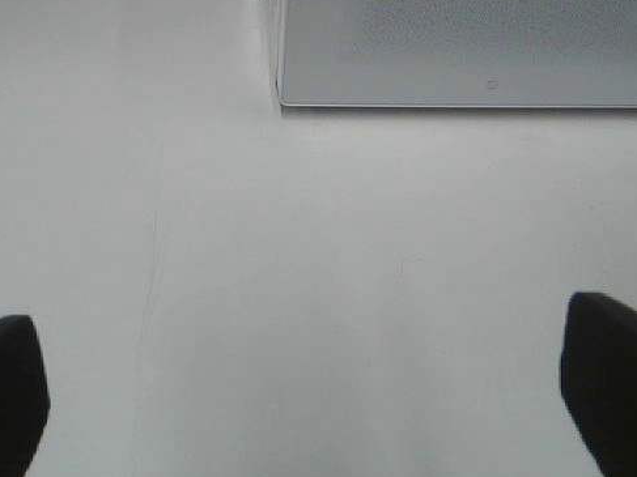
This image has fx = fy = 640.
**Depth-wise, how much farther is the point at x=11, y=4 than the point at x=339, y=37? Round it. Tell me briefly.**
Around 13 cm, I think.

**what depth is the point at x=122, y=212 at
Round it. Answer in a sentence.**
It's 47 cm away.

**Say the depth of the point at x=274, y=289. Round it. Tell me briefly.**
Estimated at 44 cm.

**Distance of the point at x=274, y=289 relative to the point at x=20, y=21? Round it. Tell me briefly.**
About 38 cm.

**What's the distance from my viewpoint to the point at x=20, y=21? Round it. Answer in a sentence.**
Its depth is about 60 cm.

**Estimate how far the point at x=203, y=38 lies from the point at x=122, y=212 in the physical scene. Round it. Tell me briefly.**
Best guess: 22 cm.

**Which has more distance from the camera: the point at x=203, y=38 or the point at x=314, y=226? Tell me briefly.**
The point at x=203, y=38, by depth.

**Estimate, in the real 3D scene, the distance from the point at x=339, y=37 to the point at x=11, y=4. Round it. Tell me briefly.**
Approximately 35 cm.

